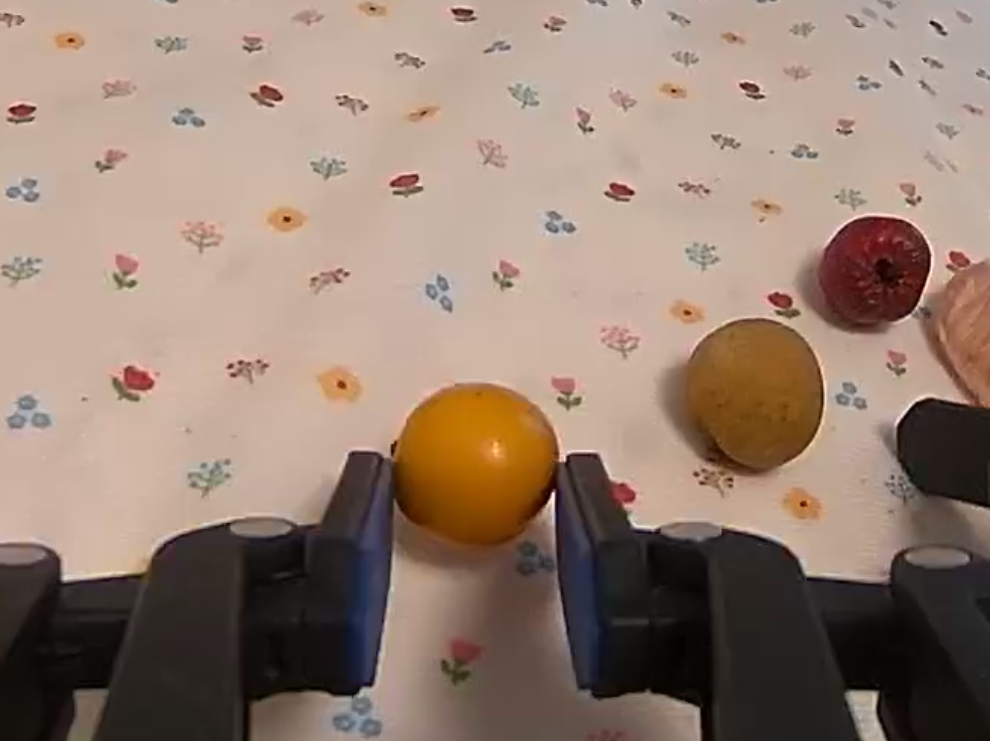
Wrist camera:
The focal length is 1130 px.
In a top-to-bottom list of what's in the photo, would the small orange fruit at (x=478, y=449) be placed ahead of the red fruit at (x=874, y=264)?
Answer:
no
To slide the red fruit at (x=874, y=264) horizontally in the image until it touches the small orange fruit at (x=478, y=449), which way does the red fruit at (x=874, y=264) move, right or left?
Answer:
left
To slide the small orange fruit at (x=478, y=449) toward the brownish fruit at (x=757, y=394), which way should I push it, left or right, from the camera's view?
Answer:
right
